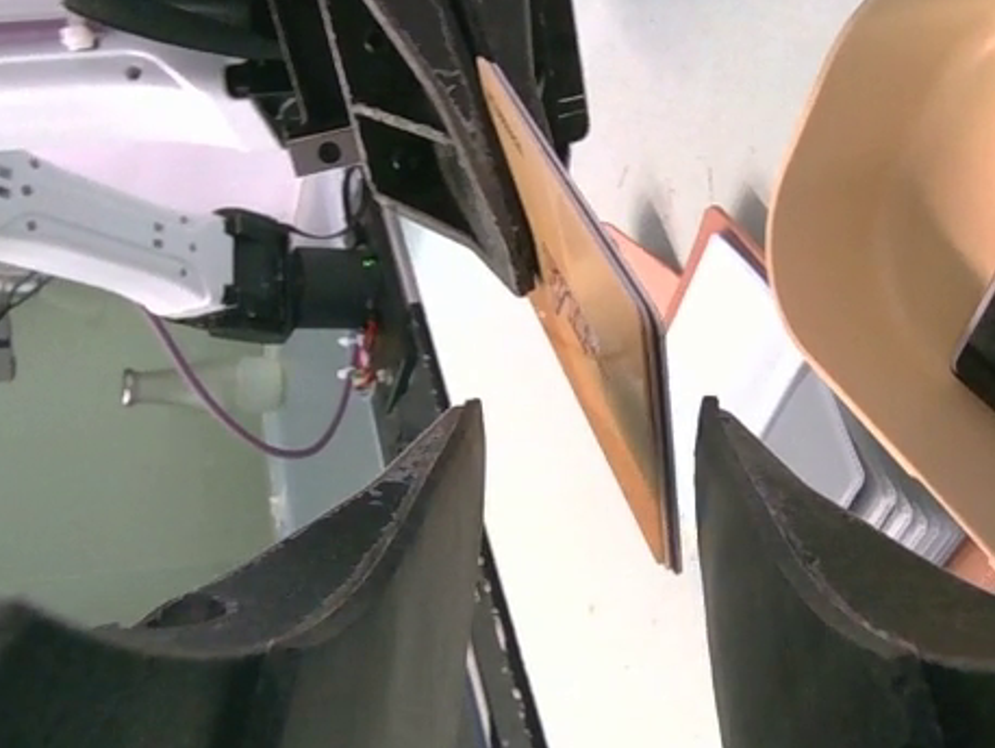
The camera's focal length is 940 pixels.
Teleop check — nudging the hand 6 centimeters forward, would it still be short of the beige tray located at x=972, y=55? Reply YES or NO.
YES
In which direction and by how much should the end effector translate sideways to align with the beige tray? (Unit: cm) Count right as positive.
9.7
